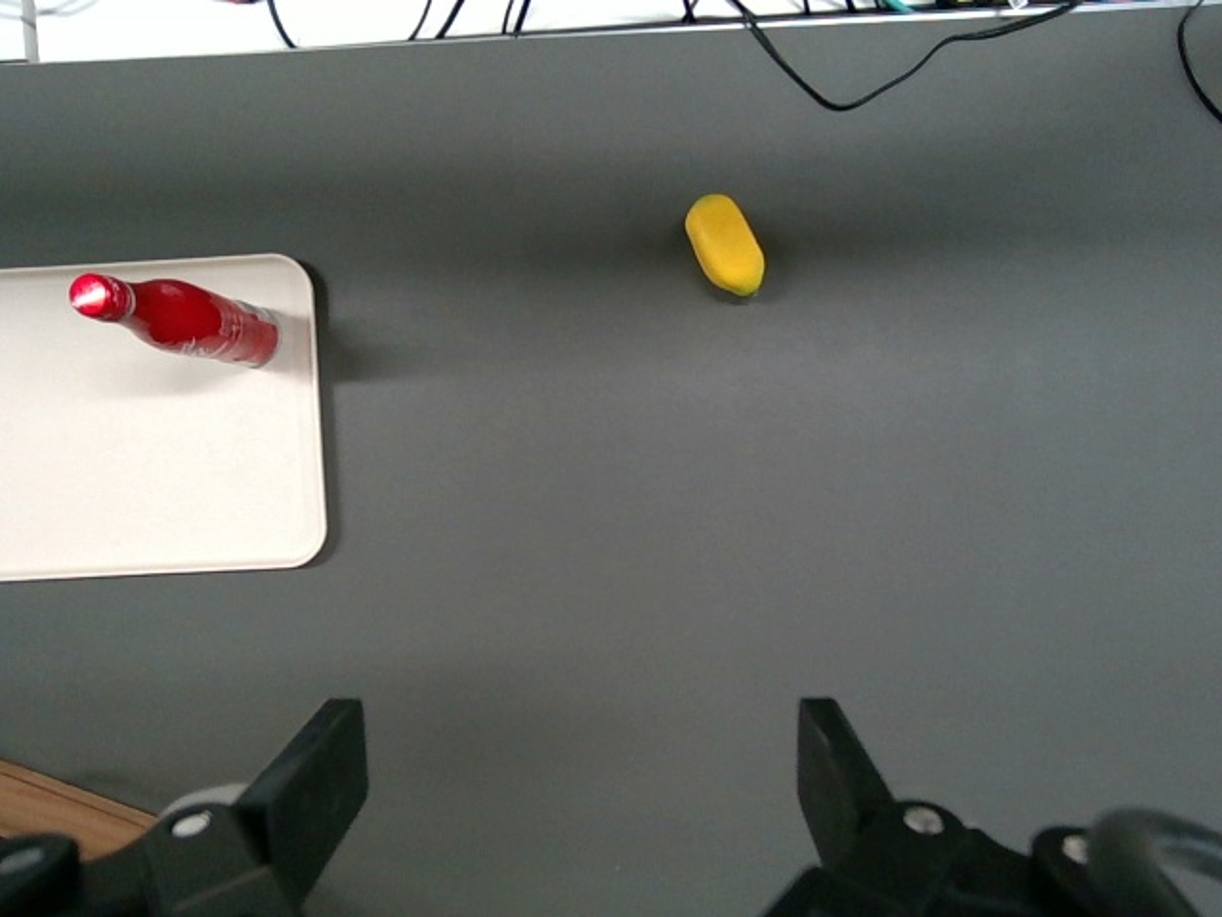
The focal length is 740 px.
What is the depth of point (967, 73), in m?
0.620
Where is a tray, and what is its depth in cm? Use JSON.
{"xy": [153, 478], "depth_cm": 63.2}
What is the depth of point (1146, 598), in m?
0.625
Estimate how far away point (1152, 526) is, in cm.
62.4
